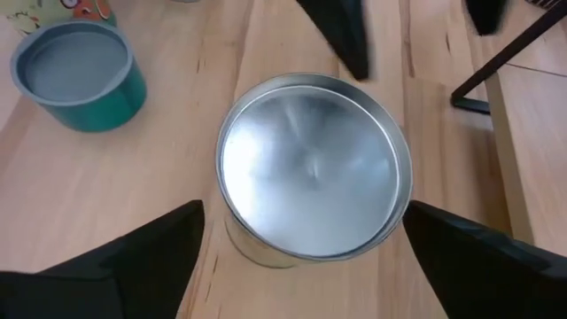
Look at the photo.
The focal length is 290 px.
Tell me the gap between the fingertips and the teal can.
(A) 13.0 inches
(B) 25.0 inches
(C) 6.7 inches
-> C
